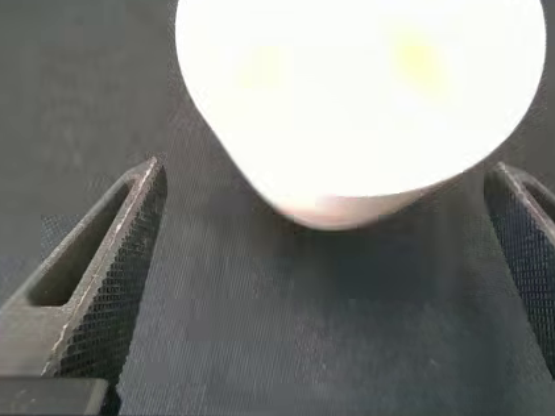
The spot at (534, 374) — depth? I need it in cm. 16.7 cm
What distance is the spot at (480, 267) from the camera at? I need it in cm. 17.8 cm
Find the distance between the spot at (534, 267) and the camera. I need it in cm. 10.0 cm
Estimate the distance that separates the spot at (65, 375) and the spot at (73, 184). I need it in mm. 140 mm
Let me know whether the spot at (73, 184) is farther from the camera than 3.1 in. yes
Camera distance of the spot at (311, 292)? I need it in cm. 17.8 cm
